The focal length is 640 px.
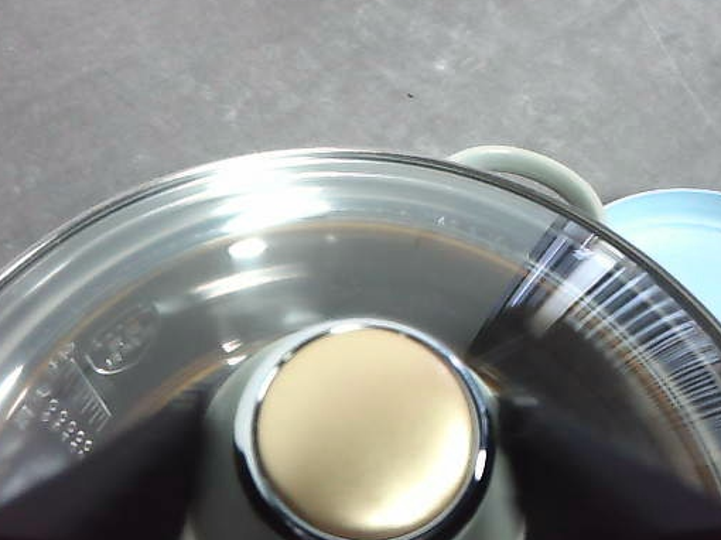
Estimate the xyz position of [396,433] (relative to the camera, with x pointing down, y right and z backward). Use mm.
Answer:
(31, 7, -121)

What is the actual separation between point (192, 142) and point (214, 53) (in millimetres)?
89

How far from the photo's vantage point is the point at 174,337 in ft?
0.691

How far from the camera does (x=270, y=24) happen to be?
1.591 ft

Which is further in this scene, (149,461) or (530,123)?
(530,123)

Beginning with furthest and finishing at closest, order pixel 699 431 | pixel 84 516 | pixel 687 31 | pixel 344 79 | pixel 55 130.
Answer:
1. pixel 687 31
2. pixel 344 79
3. pixel 55 130
4. pixel 699 431
5. pixel 84 516

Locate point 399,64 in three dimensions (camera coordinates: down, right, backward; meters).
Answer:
(-0.149, 0.028, -0.466)

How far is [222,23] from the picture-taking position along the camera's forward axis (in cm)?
48.2

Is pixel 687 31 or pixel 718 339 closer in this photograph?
pixel 718 339

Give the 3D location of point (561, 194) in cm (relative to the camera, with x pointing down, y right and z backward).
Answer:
(-3.0, 8.1, -26.0)

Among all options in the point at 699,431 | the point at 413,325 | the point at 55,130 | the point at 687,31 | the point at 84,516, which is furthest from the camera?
the point at 687,31

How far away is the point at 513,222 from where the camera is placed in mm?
217

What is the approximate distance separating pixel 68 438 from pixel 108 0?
406 mm

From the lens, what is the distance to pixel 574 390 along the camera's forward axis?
191 mm

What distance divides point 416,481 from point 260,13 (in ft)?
1.477

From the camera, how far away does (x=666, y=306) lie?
0.185m

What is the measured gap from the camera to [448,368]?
0.131 metres

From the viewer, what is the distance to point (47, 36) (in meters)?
0.464

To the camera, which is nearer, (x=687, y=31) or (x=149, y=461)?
(x=149, y=461)

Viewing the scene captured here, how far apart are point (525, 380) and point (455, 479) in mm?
98

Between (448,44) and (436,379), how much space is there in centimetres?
40.5

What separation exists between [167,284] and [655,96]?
0.390 m

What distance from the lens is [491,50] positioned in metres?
0.480
